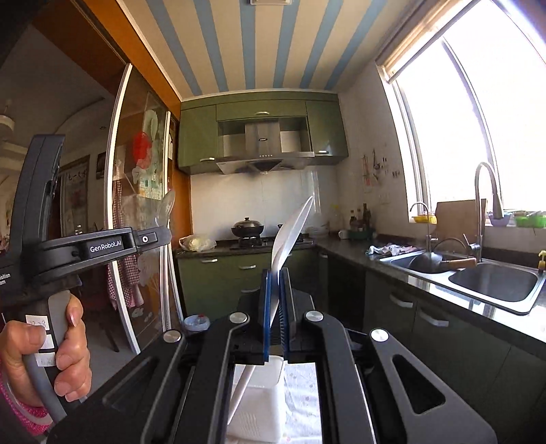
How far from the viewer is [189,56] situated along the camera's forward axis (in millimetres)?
1195

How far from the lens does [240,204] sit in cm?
233.4

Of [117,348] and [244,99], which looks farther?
[244,99]

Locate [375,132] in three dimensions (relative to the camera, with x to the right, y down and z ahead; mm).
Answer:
(902, -803, 1532)

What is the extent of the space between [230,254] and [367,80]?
6.652 feet

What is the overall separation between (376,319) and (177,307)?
1.603m

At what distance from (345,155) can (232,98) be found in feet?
4.331

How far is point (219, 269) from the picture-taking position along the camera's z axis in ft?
5.864

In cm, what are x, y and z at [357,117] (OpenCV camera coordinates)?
(85.2, -107.1, 176.7)

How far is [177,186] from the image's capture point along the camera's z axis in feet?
6.456

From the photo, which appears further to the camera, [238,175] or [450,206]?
[238,175]

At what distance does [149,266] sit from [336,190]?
82.77 inches

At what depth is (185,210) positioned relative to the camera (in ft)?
7.059

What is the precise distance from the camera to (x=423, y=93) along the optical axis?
96.3cm

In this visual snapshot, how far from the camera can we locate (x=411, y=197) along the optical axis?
127.1 centimetres

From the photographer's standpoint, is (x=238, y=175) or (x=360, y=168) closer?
(x=360, y=168)

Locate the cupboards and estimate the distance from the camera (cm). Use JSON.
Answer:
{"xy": [261, 107], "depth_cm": 192.3}

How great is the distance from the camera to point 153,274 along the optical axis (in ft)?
4.452
